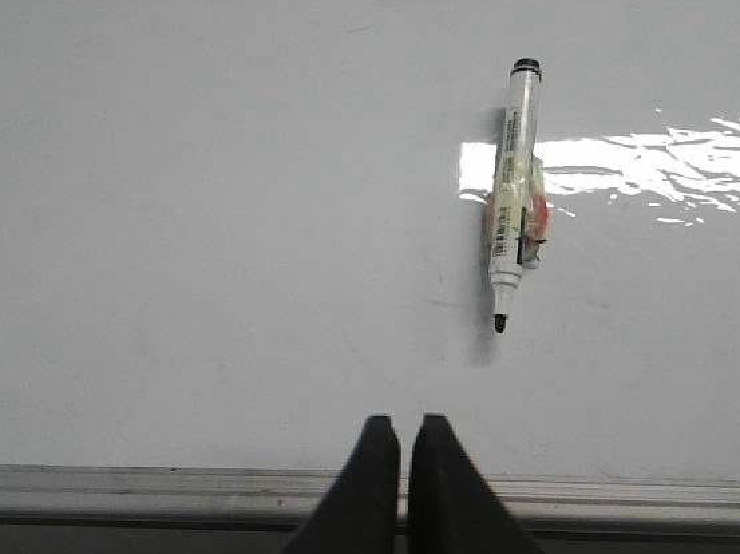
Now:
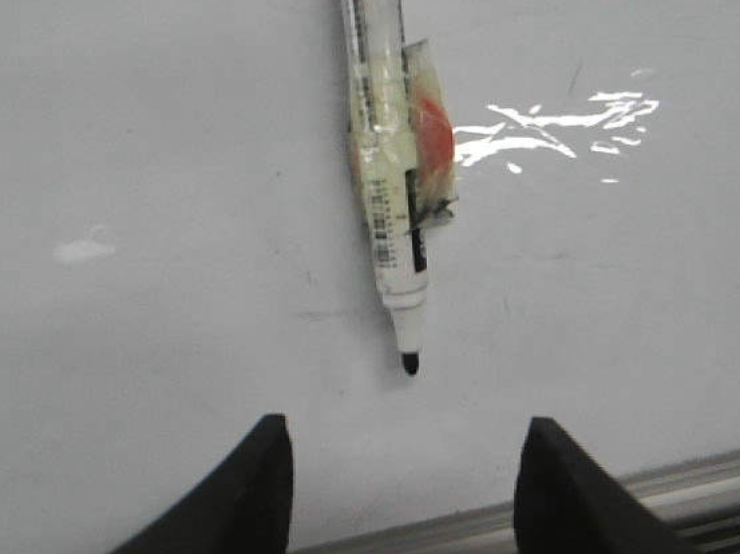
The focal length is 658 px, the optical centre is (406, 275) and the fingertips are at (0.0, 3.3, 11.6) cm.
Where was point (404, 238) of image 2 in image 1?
[514, 240]
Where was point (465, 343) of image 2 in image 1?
[532, 346]
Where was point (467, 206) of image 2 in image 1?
[548, 262]
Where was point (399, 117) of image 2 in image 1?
[525, 178]
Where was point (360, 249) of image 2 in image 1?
[477, 269]
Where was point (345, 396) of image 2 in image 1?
[444, 362]
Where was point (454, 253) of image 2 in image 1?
[535, 287]
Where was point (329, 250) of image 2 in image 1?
[458, 267]
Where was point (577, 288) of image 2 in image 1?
[613, 328]
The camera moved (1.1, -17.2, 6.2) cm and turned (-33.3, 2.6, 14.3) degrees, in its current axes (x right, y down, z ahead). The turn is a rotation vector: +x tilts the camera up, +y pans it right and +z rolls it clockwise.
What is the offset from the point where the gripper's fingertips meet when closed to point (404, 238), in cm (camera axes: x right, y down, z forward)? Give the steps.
Same point in image 1: (514, 240)
Lens distortion: small
Corrected for the turn = (514, 240) rotated by (33.3, -2.6, -14.3) degrees = (435, -234)
Shift in y = -234 - 238 = -472 px
Pixels from centre = -234 - 275 = -509 px
Depth = (focal length * move down - pixels from centre * move ahead) / shift = (658 * (-17.2) - (-509) * 6.2) / (-472) = (-11317.6 - (-3155.8)) / (-472) = -8161.8 / (-472) = 17.3 cm
Right of the camera = (x - centre x) * depth / focal length = (404 - 406) * 17.3 / 658 = -0.1 cm
Down from the camera = (y - centre y) * depth / focal length = (238 - 275) * 17.3 / 658 = -1.0 cm
From the fingertips = (right, down, depth) - fingertips = (-0.1, -1.0, 17.3) - (0.0, 3.3, 11.6) = (-0.1, -4.3, 5.7) cm
Would closing now pinch that exact spot? no
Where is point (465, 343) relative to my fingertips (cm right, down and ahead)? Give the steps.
Same point in image 1: (532, 346)
Lens distortion: small
Corrected for the turn = (532, 346) rotated by (33.3, -2.6, -14.3) degrees = (478, -93)
Shift in y = -93 - 343 = -436 px
Pixels from centre = -93 - 275 = -368 px
Depth = (focal length * move down - pixels from centre * move ahead) / shift = (658 * (-17.2) - (-368) * 6.2) / (-436) = (-11317.6 - (-2281.6)) / (-436) = -9036 / (-436) = 20.7 cm
Right of the camera = (x - centre x) * depth / focal length = (465 - 406) * 20.7 / 658 = 1.9 cm
Down from the camera = (y - centre y) * depth / focal length = (343 - 275) * 20.7 / 658 = 2.1 cm
From the fingertips = (right, down, depth) - fingertips = (1.9, 2.1, 20.7) - (0.0, 3.3, 11.6) = (1.9, -1.2, 9.1) cm
Would closing now pinch that exact spot? no
